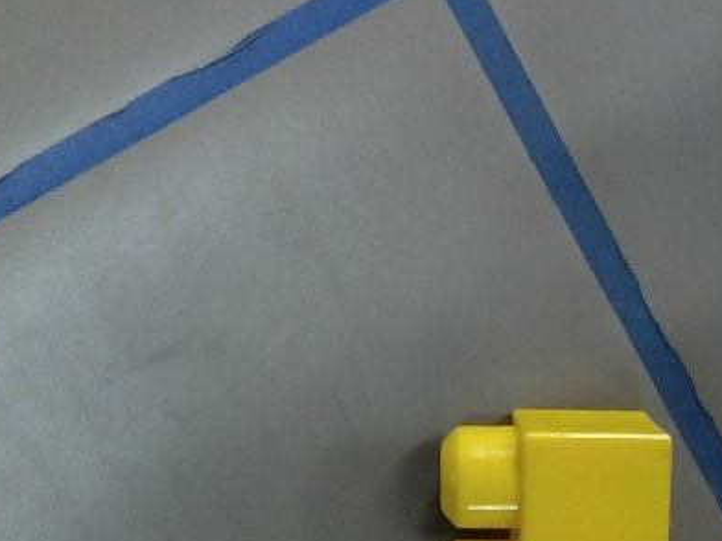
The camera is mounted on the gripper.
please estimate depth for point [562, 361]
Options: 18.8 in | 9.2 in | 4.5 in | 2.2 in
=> 9.2 in
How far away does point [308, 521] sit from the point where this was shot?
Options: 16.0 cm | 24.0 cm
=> 24.0 cm
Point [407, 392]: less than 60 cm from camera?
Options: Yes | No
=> Yes
